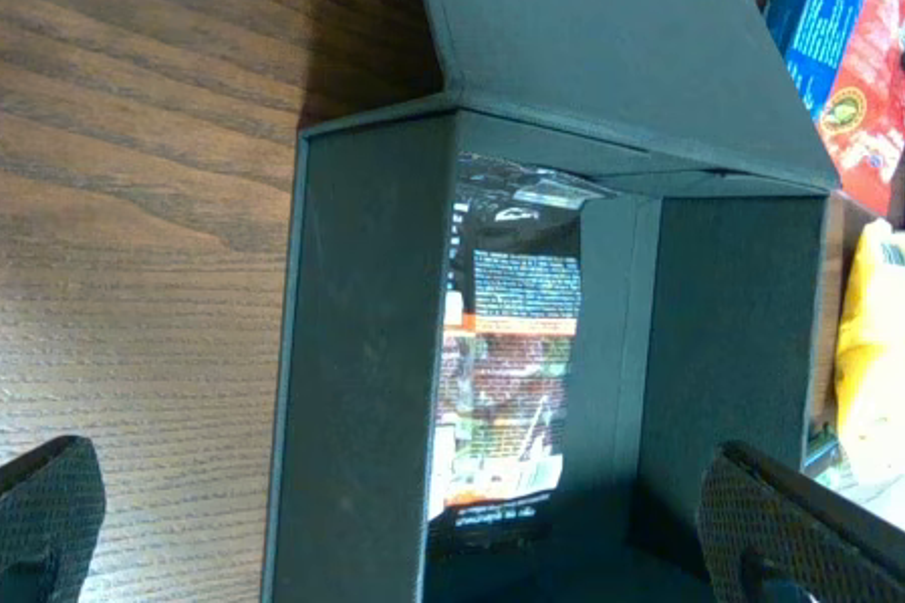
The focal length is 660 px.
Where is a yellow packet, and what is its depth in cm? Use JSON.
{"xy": [885, 351], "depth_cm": 41.6}
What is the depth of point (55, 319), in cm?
18.3
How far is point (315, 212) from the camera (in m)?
0.210
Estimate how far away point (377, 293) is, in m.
0.177
